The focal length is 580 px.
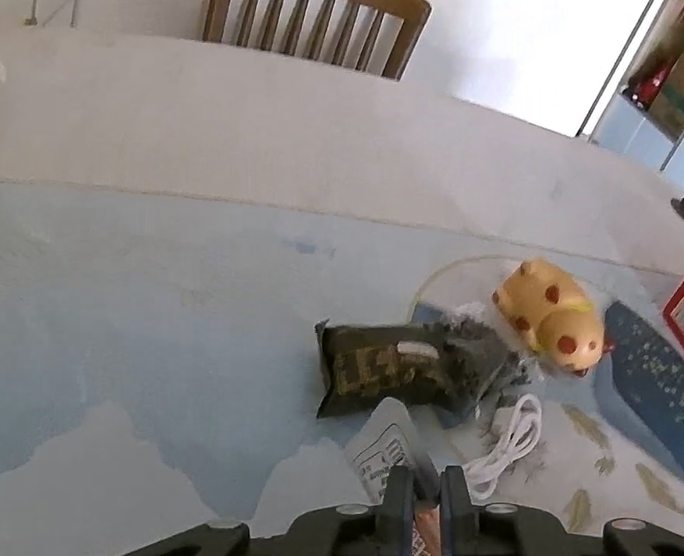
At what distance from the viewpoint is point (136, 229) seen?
0.33 meters

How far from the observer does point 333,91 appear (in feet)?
1.90

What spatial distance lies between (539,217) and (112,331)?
37.8 cm

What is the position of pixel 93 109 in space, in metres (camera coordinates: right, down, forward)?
(-0.203, -0.138, 0.428)

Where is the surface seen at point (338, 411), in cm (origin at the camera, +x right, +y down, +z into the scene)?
(-0.2, 6.0, 26.0)

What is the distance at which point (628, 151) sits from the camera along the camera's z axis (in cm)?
284.4

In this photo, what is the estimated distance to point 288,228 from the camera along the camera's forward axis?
376 mm

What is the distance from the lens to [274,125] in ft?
1.59

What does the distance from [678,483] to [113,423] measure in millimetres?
313

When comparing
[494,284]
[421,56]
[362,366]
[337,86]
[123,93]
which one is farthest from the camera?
[421,56]

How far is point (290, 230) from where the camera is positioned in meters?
0.37

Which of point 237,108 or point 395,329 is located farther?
point 237,108

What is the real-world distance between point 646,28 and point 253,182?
10.356 feet

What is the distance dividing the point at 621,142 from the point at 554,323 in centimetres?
303.7

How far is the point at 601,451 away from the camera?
298mm

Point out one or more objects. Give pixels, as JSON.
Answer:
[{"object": "white snack packet", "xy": [387, 454]}]

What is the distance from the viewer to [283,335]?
0.993ft

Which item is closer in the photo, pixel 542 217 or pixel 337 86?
pixel 542 217
